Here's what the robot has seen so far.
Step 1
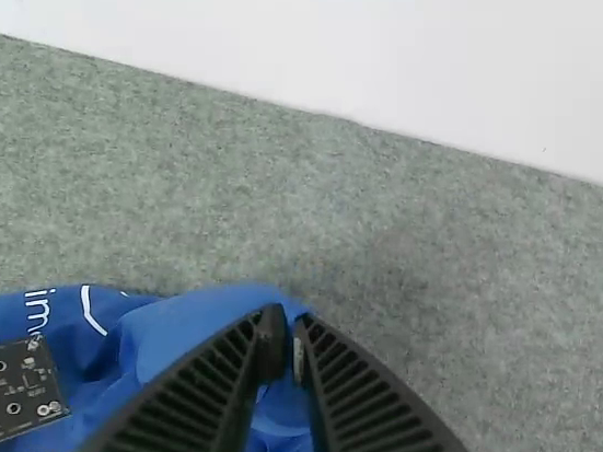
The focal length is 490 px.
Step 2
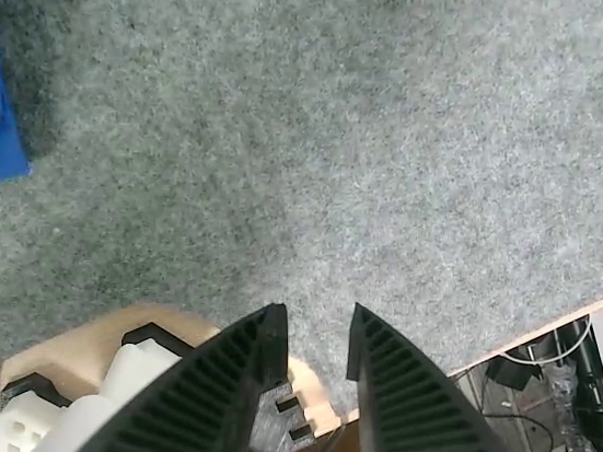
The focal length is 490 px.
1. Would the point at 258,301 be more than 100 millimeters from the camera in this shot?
Yes
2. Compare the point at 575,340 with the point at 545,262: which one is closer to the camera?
The point at 545,262
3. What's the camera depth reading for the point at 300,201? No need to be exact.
About 219 millimeters
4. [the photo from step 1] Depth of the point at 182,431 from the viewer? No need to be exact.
About 87 millimeters
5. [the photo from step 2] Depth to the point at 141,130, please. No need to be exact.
About 206 millimeters
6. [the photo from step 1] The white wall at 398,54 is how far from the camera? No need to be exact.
About 393 millimeters
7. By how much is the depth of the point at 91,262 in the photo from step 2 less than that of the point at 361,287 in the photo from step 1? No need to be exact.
182 millimeters
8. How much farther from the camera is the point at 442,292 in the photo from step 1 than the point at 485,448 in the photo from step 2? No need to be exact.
326 millimeters
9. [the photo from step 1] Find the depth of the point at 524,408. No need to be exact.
About 380 millimeters
